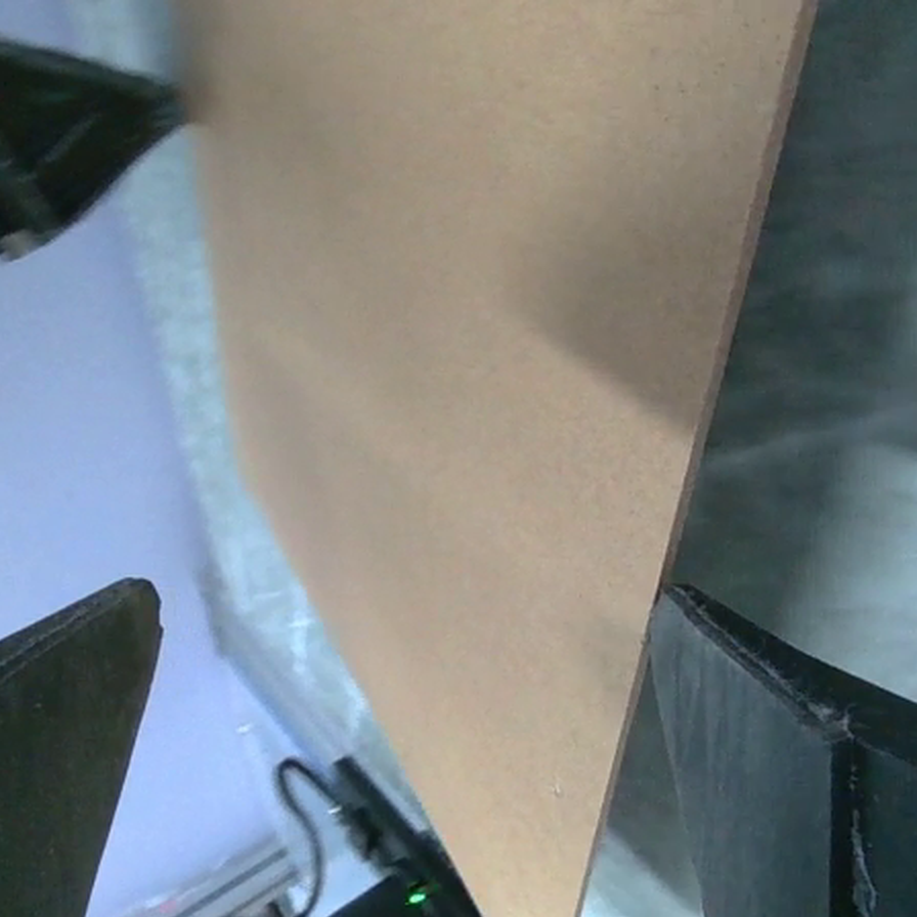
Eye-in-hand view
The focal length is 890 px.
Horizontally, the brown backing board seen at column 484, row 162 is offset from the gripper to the right.
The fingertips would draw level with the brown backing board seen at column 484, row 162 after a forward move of 87 mm.
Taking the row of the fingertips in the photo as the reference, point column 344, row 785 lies below it.
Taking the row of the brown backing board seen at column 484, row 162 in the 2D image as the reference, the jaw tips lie below it.
